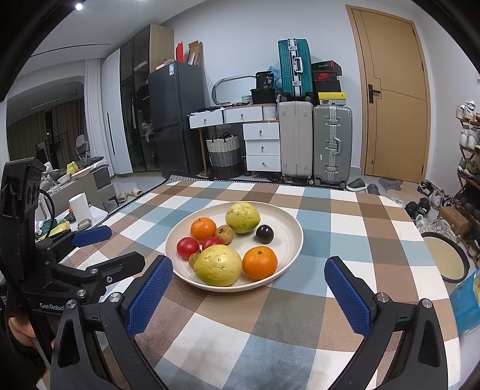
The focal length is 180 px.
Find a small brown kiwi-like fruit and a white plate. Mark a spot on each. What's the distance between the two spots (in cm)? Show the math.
Small brown kiwi-like fruit: at (224, 232), depth: about 26.1 cm
White plate: at (287, 243), depth: about 26.3 cm
Gap in the image plane: about 9.3 cm
Depth gap = 26.3 - 26.1 = 0.2 cm
Straight-line distance = sqrt(gap in the image plane^2 + depth gap^2) = sqrt(9.3^2 + 0.2^2) = 9.3 cm
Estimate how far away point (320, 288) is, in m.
0.189
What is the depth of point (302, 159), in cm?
172.3
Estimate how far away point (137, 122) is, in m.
2.464
